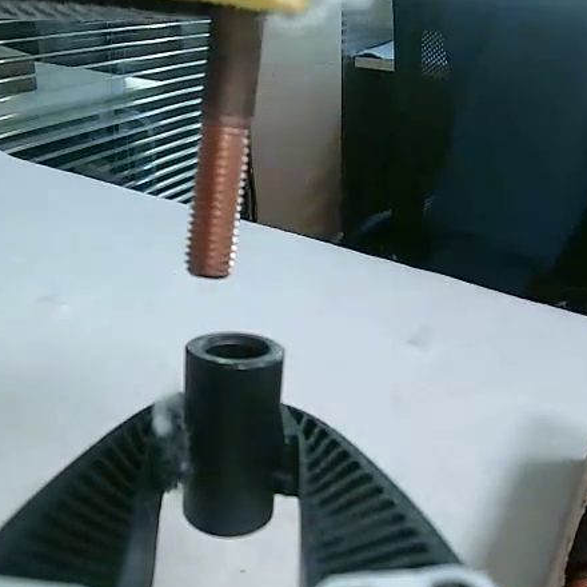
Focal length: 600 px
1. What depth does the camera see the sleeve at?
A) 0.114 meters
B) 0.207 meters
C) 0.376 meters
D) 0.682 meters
A
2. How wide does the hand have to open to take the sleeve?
0.020 meters
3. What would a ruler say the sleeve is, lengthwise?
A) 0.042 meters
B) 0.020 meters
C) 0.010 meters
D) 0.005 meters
A
